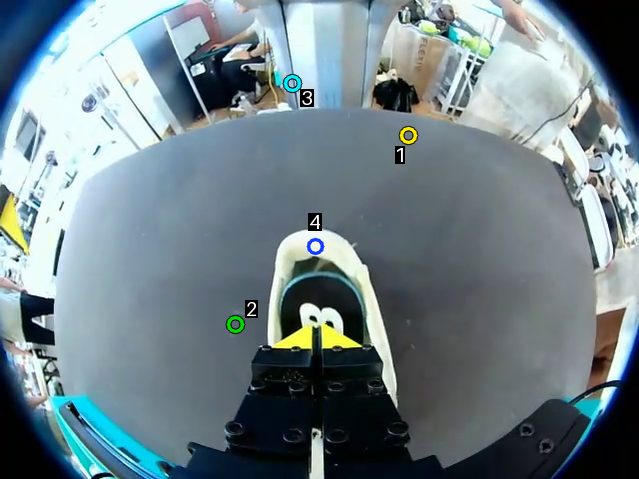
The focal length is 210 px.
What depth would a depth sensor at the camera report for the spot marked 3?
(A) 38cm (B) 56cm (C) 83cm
B
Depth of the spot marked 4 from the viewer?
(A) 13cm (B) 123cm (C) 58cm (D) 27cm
A
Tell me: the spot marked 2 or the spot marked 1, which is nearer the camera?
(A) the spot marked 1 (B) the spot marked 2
B
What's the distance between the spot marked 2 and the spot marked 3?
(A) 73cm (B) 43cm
A
